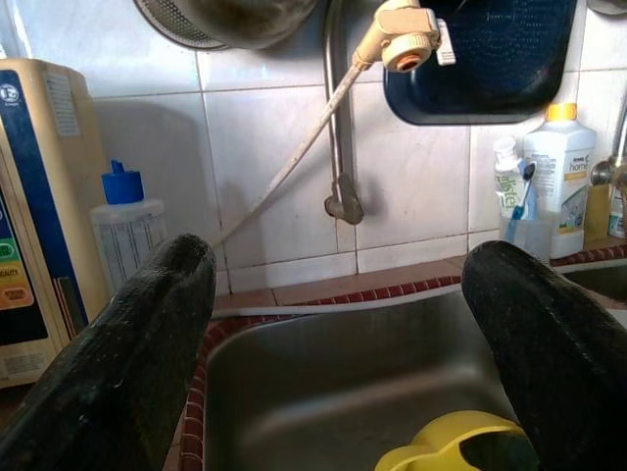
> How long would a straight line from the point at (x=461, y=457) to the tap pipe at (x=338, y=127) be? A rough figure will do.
approx. 16 inches
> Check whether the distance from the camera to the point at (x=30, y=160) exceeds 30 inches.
no
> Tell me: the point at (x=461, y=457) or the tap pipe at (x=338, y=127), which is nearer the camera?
the point at (x=461, y=457)
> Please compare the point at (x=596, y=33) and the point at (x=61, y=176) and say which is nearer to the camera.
the point at (x=61, y=176)
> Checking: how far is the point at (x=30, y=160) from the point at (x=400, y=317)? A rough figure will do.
approx. 17 inches
